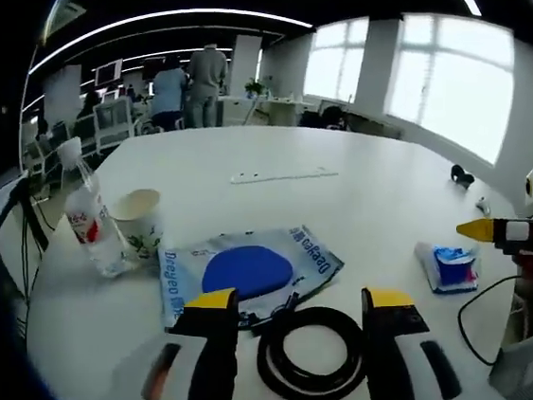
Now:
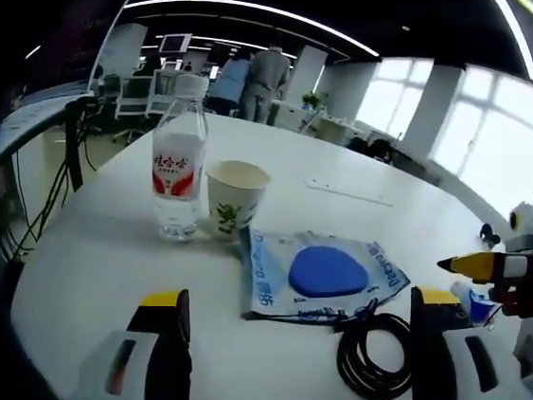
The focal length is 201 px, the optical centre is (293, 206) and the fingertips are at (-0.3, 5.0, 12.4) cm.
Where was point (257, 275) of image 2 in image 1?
[170, 292]
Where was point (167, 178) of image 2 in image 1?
[81, 231]
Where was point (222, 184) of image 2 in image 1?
[119, 220]
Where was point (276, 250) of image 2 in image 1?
[190, 263]
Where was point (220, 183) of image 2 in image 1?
[117, 220]
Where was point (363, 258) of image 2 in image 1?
[286, 248]
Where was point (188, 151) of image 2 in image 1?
[85, 204]
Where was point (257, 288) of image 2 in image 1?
[171, 305]
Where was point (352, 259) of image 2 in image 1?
[272, 252]
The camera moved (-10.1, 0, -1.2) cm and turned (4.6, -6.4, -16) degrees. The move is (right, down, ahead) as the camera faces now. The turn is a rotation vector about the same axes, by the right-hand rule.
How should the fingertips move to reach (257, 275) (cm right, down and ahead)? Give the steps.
In image 1: (170, 292)
Lens distortion: too large to triangulate
Depth ≈ 19.7 cm
Right of the camera ≈ -3.8 cm
Down from the camera ≈ 7.1 cm
Offset = (right, down, depth) - fingertips = (-3.8, 7.1, 19.7) - (-0.3, 5.0, 12.4) = (-3.5, 2.1, 7.3) cm
Is that point where the fingertips would close? no
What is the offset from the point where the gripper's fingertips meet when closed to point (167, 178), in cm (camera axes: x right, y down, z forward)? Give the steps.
In image 1: (81, 231)
Lens distortion: too large to triangulate
Depth ≈ 15.8 cm
Right of the camera ≈ -11.7 cm
Down from the camera ≈ -2.6 cm
Offset = (right, down, depth) - fingertips = (-11.7, -2.6, 15.8) - (-0.3, 5.0, 12.4) = (-11.4, -7.6, 3.4) cm
Is that point where the fingertips would close? no
